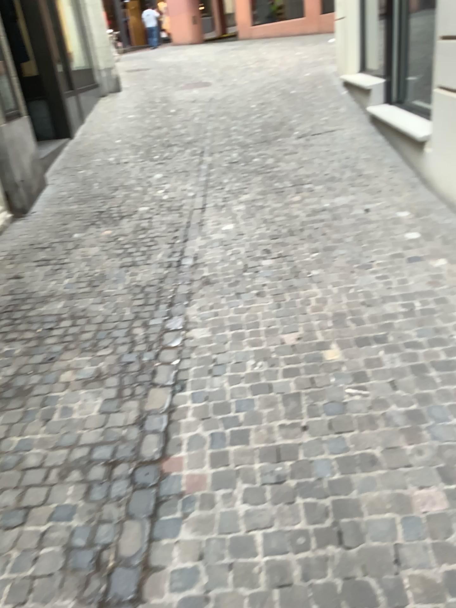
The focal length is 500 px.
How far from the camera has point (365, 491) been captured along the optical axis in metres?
1.83

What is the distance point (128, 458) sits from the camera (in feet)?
7.11

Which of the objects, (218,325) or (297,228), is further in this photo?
(297,228)

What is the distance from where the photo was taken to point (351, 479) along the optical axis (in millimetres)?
1890

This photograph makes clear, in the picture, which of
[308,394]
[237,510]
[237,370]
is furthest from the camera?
[237,370]

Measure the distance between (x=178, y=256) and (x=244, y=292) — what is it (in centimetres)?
93

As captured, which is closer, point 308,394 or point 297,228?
point 308,394

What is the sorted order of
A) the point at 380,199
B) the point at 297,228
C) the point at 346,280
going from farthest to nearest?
the point at 380,199
the point at 297,228
the point at 346,280

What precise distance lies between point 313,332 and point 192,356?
0.70m

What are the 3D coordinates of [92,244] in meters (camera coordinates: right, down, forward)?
(-1.24, -0.49, 4.61)

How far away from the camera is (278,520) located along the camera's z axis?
1785mm

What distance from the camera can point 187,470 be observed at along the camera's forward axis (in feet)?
6.76

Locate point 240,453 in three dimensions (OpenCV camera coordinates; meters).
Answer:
(0.05, 0.66, 2.10)

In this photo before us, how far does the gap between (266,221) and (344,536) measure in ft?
10.7

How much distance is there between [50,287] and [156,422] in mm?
1996

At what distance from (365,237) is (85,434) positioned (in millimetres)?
2601

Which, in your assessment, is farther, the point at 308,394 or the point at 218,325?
the point at 218,325

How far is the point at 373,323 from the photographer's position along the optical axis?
2818mm

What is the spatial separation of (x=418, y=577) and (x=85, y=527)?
117cm

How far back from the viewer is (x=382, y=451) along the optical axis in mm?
1986

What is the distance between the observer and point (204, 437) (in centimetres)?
222

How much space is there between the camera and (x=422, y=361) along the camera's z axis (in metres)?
2.43

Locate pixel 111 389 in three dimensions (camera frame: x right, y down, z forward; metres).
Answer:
(-0.61, 0.49, 2.63)
